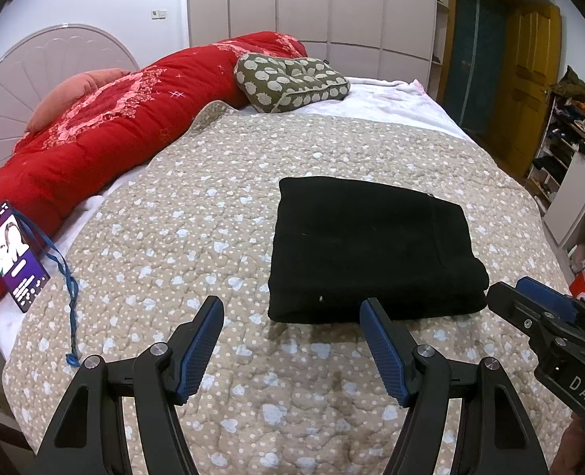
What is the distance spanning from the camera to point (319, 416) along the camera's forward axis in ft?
0.472

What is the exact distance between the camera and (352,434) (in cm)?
13.2

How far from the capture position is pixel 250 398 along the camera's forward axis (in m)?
0.154

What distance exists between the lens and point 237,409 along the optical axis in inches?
5.77

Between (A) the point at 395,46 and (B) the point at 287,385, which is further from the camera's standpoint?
(A) the point at 395,46

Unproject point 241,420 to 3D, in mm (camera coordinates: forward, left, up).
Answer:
(140, 37, -133)

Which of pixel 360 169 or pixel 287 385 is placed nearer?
pixel 287 385

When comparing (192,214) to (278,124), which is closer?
(192,214)

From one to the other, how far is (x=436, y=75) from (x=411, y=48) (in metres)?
0.810

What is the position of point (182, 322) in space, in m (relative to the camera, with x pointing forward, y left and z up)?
(0.198, 0.099, -0.076)

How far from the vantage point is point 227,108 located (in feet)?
1.921

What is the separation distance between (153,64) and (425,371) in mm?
844

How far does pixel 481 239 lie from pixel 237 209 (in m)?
0.338

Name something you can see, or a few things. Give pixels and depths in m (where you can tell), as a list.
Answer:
- red duvet [94,141]: 0.314 m
- black pants [370,253]: 0.195 m
- beige quilt [198,229]: 0.279 m
- blue lanyard [72,288]
- green patterned cushion [290,81]: 0.589 m

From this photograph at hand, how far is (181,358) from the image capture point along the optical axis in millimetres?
70

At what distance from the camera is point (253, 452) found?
4.81 inches

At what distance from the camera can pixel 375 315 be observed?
100 millimetres

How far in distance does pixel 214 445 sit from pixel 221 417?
0.082ft
